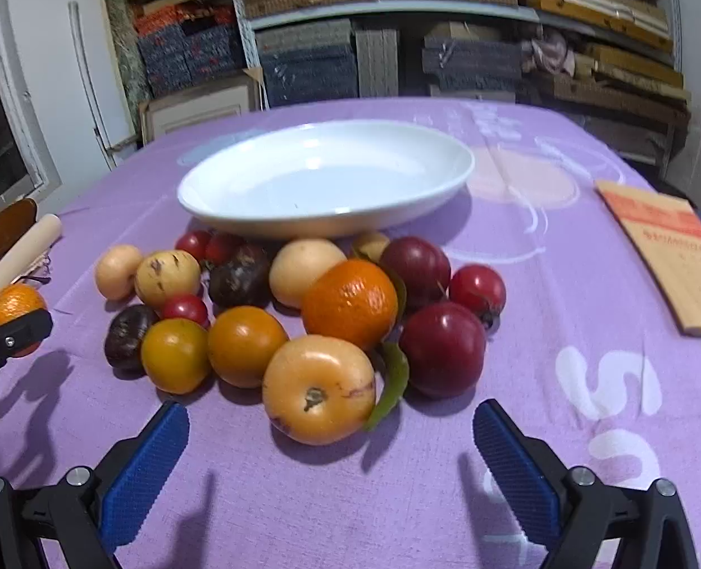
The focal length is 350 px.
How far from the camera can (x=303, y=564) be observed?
97mm

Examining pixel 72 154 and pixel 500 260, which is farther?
pixel 72 154

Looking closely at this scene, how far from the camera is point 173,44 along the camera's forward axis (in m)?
1.214

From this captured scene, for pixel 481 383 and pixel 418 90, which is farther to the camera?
pixel 418 90

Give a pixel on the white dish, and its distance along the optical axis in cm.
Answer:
[330, 182], 31.1 cm

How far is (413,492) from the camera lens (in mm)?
117

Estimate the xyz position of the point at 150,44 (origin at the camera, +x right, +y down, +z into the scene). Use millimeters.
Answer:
(-972, -1242, 1202)

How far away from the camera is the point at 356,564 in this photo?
9.6 cm

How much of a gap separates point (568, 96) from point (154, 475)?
1.484m

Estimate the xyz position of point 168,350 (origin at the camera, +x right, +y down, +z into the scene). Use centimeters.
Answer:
(-8.5, 3.0, 14.4)

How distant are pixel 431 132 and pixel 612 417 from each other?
30.8 centimetres

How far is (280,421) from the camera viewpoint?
123 mm

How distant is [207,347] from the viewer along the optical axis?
6.05 inches

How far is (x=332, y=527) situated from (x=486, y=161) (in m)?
0.376

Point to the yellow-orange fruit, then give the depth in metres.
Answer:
(317,388), 0.123 metres

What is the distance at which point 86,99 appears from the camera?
1.040 meters

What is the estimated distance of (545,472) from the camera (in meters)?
0.063

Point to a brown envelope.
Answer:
(678, 258)

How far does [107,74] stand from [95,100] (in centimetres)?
15.5

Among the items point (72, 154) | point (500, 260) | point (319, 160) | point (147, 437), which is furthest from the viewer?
point (72, 154)
